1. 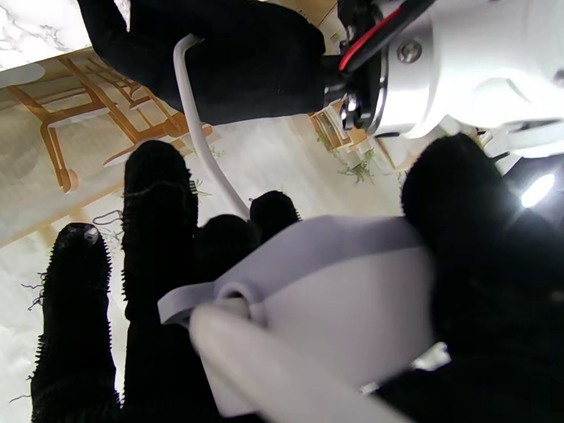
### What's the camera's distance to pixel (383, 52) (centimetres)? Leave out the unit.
17.1

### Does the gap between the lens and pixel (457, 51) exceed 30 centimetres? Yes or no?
no

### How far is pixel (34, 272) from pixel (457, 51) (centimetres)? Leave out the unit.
62.8

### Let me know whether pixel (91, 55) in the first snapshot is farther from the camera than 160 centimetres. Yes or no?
no

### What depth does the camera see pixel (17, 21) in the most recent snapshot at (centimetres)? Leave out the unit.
31.1

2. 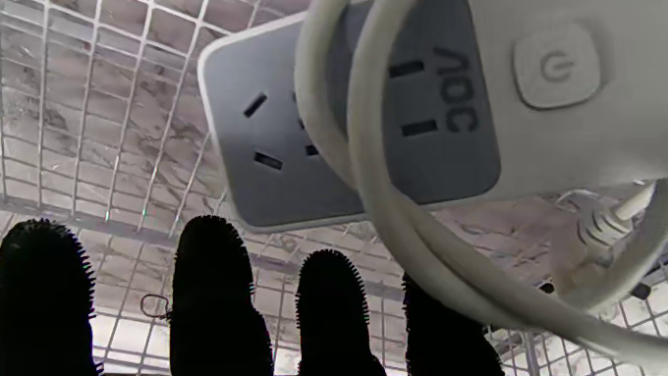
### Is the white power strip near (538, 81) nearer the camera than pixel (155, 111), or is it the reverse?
white power strip near (538, 81)

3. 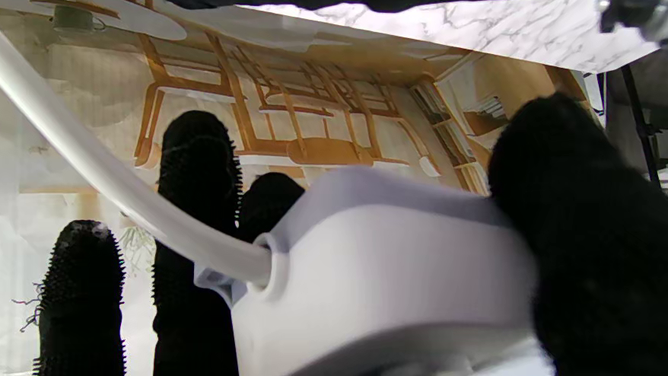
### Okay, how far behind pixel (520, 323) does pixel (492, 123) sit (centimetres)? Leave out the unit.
111.9

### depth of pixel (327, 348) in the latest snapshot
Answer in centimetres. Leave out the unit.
7.0

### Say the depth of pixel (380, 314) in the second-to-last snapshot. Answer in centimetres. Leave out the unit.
35.4

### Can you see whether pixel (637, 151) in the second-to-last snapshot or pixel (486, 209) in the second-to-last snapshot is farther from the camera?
pixel (486, 209) in the second-to-last snapshot

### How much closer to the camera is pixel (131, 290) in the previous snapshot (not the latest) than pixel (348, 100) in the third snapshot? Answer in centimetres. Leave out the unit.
51.7

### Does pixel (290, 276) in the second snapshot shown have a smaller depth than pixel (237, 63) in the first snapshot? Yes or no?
no

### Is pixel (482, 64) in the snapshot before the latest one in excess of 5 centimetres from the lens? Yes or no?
yes

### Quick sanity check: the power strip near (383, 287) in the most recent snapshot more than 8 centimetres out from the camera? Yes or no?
no

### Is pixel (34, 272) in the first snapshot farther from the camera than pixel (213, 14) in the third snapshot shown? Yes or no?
no

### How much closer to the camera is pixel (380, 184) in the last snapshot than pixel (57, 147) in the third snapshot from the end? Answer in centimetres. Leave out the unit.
50.0

